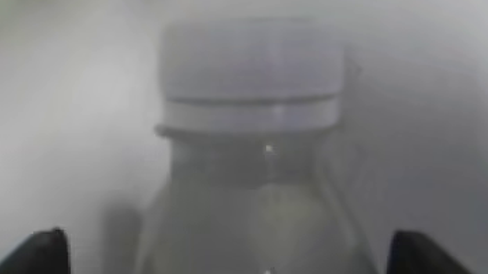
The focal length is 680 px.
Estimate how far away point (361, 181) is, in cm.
14.4
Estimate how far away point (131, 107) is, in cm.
14.2
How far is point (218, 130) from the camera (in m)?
0.14
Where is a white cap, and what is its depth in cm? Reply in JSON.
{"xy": [243, 75], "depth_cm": 13.9}
